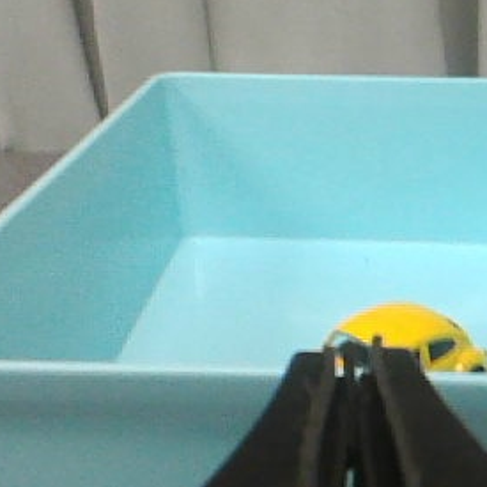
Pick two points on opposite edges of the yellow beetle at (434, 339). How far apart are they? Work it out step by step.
Physical span ≈ 6.3 cm
Edge pixels: (348, 318), (486, 352)
Span in the image = √((486 - 348)² + (352 - 318)²) = 142 px
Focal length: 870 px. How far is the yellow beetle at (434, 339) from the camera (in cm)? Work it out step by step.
Distance from the camera = focal length × physical span / span in the image = 870 × 6.3 / 142 = 38.6 cm
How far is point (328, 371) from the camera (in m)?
0.11
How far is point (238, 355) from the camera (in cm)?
40.8
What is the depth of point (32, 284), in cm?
31.5
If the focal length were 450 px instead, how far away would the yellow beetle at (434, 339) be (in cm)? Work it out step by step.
Distance from the camera = focal length × physical span / span in the image = 450 × 6.3 / 142 = 20.0 cm
